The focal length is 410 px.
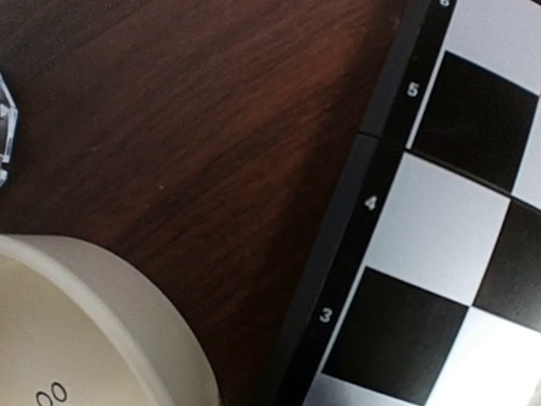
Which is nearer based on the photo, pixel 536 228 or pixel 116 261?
pixel 536 228

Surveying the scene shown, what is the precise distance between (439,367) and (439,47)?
0.295ft

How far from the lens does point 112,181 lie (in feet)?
0.43

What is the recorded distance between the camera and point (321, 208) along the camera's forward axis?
12.1 cm

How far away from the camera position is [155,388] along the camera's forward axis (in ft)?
0.28

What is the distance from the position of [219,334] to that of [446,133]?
3.53 inches

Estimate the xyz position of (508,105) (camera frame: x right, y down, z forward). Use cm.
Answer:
(6.6, -2.9, 10.1)

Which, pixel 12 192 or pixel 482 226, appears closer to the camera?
pixel 482 226

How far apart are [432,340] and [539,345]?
0.112 feet

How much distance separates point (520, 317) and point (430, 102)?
6.6 centimetres

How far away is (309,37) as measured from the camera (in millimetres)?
125

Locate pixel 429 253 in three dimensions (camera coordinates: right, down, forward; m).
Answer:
(0.042, 0.013, 0.102)

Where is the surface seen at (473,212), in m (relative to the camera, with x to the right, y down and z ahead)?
(0.054, 0.002, 0.101)

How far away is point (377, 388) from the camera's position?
101 millimetres

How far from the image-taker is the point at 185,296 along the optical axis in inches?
4.94

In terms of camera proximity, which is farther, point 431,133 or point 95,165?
point 95,165

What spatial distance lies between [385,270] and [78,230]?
0.330 feet

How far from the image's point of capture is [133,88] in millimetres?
132

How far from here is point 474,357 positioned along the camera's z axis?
98 millimetres

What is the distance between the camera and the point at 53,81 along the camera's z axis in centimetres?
13.6

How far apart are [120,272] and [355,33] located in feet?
0.34
